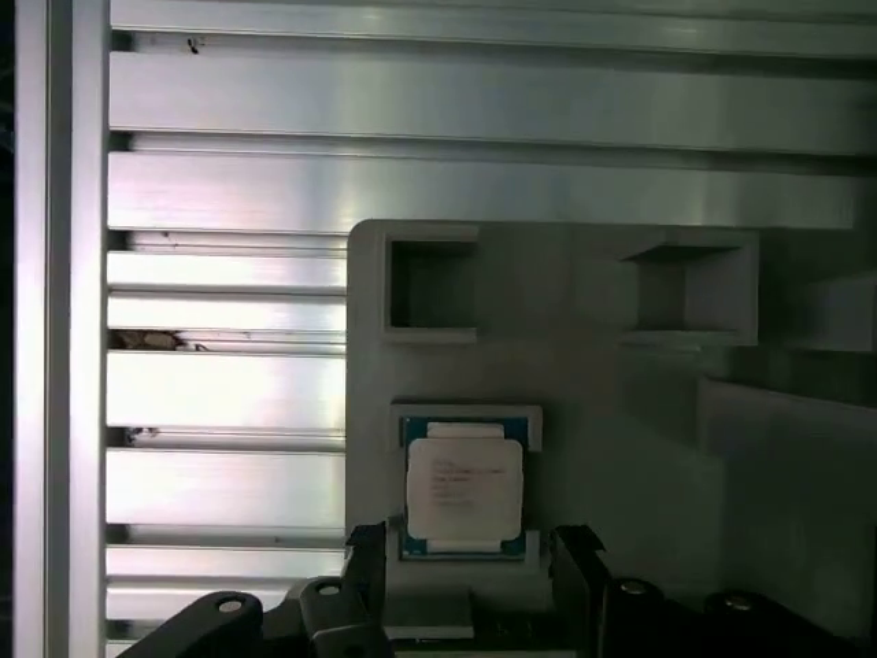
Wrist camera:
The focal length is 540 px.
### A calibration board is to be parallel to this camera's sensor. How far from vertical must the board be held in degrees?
approximately 89 deg

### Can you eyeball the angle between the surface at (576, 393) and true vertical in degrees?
approximately 89 deg

